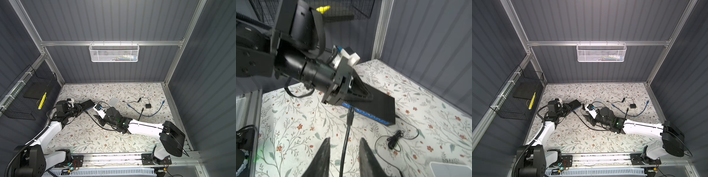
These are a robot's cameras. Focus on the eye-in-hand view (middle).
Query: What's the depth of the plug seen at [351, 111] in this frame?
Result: 20.5 centimeters
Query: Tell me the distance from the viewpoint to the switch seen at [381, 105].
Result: 23.9 centimeters
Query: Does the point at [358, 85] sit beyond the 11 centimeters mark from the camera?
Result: yes
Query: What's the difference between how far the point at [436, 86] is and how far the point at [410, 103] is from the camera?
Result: 6.9 centimeters
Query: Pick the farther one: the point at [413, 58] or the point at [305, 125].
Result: the point at [413, 58]
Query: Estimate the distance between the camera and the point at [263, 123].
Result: 33.7 centimeters
